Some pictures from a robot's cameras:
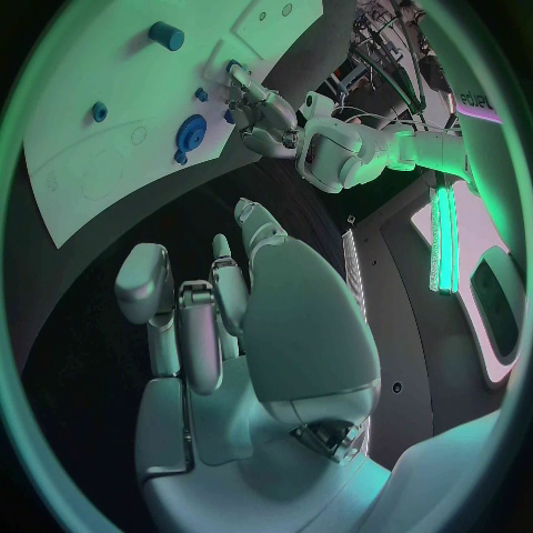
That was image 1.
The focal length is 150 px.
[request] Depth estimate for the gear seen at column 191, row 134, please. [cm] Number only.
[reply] 20.2
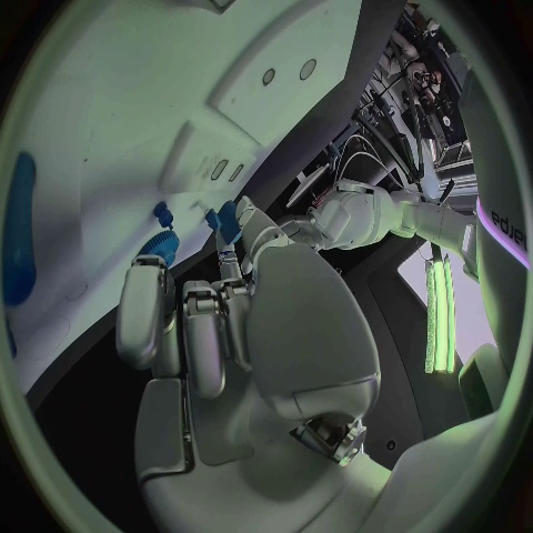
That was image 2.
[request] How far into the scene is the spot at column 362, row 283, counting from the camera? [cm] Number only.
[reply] 230.9
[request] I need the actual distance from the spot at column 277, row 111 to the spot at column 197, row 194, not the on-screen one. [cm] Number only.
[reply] 11.8
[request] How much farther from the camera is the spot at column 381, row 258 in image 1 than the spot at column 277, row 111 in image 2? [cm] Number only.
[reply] 165.2
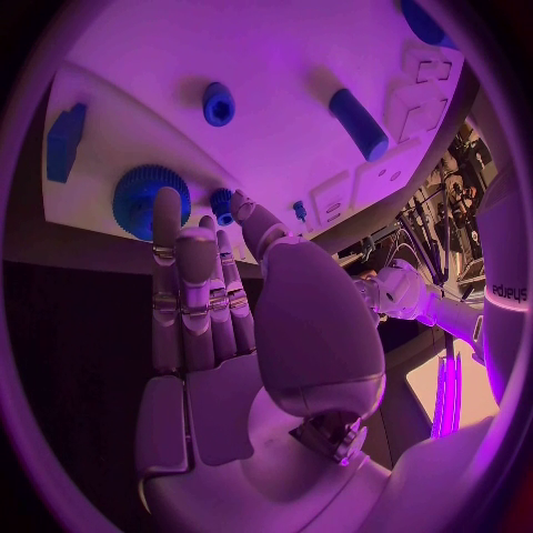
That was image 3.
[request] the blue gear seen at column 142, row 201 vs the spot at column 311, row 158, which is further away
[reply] spot at column 311, row 158
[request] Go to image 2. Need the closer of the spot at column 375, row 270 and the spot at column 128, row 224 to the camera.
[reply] spot at column 128, row 224
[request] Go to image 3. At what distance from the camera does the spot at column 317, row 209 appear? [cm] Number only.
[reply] 20.4
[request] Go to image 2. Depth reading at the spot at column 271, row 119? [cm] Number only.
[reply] 13.3
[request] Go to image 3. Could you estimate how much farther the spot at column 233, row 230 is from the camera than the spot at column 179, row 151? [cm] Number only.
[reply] 10.7
